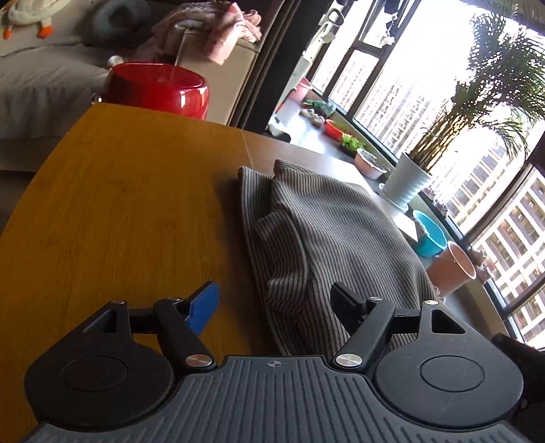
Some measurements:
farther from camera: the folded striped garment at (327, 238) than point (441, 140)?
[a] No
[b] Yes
[a] No

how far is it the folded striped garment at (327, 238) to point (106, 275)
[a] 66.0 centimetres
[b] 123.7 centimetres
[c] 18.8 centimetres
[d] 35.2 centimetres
[c] 18.8 centimetres

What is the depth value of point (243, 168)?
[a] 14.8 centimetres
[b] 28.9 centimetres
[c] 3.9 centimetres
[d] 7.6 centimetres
[b] 28.9 centimetres

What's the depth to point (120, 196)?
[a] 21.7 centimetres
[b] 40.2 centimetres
[a] 21.7 centimetres

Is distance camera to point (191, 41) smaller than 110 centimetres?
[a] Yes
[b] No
[a] Yes

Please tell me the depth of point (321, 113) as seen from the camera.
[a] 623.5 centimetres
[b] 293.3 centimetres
[b] 293.3 centimetres

